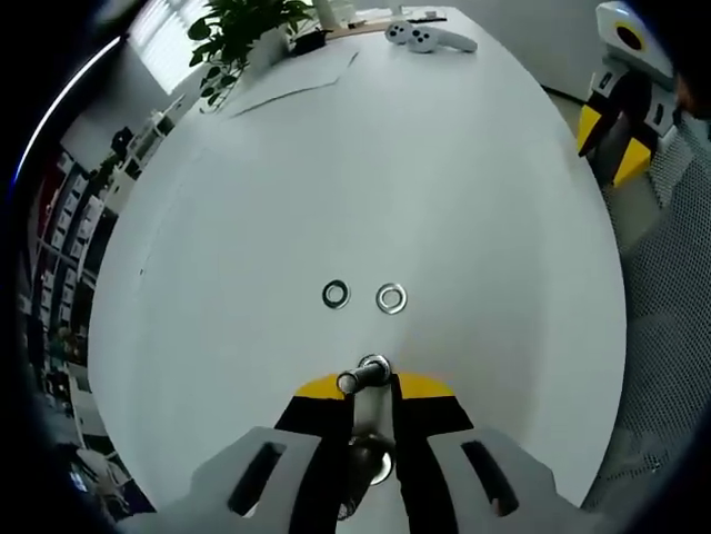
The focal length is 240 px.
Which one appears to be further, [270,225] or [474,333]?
[270,225]

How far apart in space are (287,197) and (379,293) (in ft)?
0.422

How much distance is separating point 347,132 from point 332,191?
3.33 inches

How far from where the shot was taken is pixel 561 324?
0.114 m

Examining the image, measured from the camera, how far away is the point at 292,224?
190mm

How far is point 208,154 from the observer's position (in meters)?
0.306

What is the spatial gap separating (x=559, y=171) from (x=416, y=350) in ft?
0.671

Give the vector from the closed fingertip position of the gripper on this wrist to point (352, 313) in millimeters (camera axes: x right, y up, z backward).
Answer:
(-8, 23, -27)

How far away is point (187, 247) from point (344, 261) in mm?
217

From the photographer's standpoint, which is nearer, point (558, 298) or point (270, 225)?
point (558, 298)

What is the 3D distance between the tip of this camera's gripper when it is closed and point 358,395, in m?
0.029

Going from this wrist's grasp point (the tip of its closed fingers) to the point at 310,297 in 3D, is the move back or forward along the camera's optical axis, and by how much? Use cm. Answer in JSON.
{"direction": "forward", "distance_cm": 3.8}

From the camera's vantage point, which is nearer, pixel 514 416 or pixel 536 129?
pixel 514 416

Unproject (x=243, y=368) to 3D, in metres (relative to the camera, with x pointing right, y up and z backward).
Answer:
(-0.099, -0.077, -0.155)

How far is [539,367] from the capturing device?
4.33 inches

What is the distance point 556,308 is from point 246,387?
0.233m

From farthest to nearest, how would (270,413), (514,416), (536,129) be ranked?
(536,129) > (270,413) > (514,416)

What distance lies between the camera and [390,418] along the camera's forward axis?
4.83 inches

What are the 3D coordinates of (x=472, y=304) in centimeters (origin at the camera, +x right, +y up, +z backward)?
(6.5, -2.1, -13.5)

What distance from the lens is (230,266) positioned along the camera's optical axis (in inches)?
7.58

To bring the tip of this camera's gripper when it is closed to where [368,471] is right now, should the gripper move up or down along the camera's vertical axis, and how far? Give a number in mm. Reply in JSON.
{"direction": "down", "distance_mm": 63}

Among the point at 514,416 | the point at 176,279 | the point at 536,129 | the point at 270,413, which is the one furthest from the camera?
the point at 176,279

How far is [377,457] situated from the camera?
0.099 m

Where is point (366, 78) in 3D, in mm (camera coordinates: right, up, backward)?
(-4, 293, -269)

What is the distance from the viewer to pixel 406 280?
0.151 m

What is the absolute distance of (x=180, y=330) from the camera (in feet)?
0.606

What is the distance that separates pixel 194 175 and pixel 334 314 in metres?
0.358
